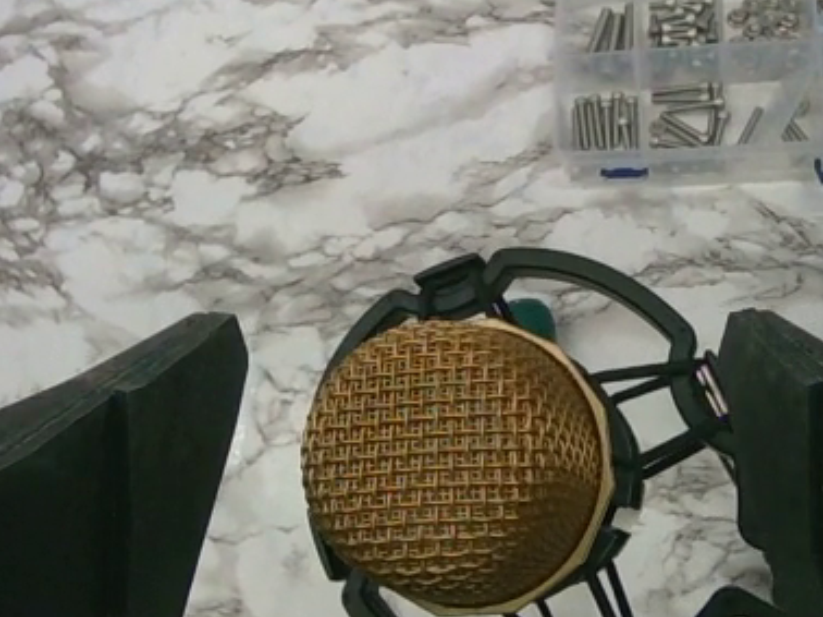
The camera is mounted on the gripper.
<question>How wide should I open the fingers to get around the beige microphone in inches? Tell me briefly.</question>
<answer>Around 1.9 in across.</answer>
